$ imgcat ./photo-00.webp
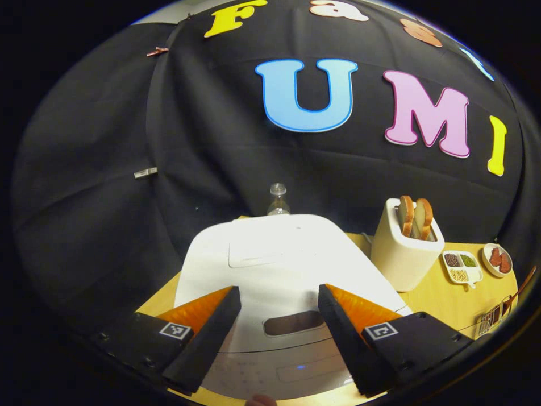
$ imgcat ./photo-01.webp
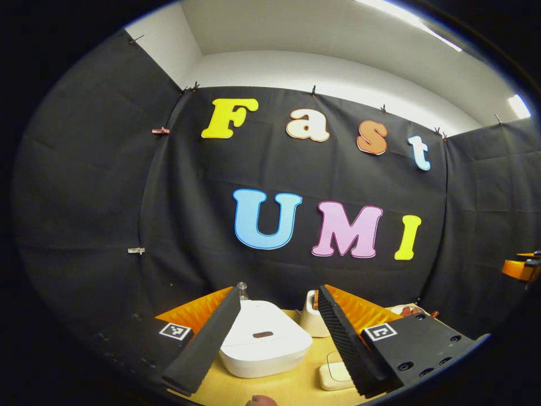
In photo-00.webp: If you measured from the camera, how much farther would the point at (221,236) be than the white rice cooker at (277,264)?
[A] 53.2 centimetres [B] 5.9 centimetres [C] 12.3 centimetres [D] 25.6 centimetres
B
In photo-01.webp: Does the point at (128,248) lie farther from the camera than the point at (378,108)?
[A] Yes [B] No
B
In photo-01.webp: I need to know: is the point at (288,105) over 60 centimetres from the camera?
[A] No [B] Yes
B
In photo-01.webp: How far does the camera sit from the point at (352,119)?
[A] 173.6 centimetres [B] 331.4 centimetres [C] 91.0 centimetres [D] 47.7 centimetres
C
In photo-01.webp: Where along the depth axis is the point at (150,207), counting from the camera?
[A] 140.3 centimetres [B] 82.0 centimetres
B
